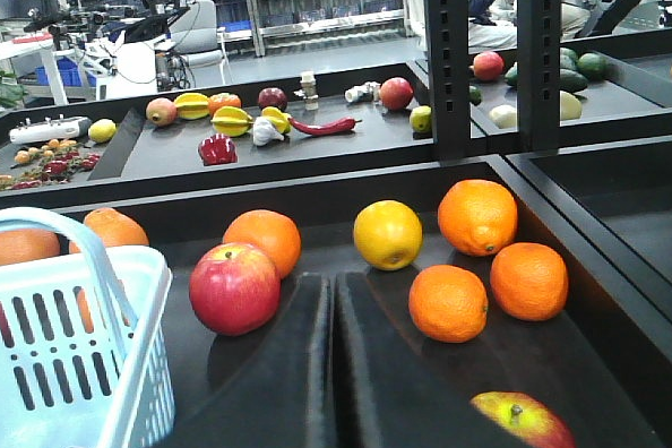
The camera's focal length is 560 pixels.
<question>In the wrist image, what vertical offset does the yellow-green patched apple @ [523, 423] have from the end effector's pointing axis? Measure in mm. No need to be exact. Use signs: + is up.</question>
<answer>-209</answer>
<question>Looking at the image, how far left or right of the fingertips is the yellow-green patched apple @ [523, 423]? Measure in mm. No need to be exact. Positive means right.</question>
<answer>128</answer>
